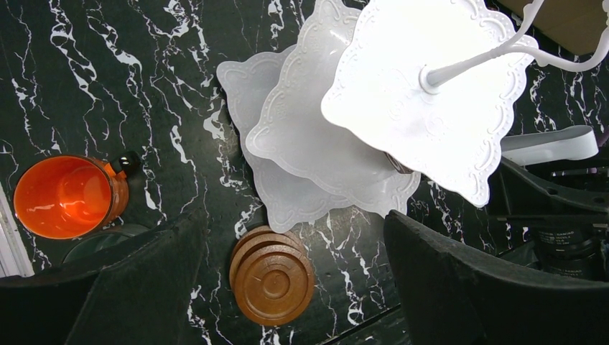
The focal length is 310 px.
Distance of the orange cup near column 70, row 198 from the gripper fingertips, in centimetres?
35.6
